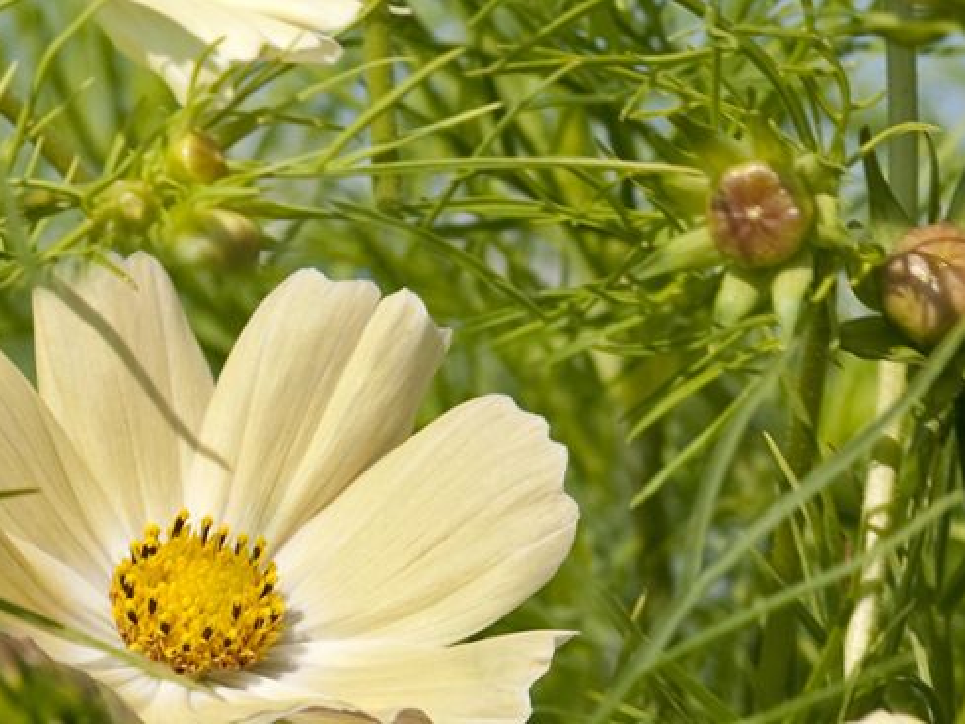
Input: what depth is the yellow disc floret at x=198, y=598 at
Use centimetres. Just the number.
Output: 46
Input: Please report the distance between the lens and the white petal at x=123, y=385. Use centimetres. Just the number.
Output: 47
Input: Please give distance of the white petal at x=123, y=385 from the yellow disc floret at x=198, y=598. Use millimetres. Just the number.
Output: 24
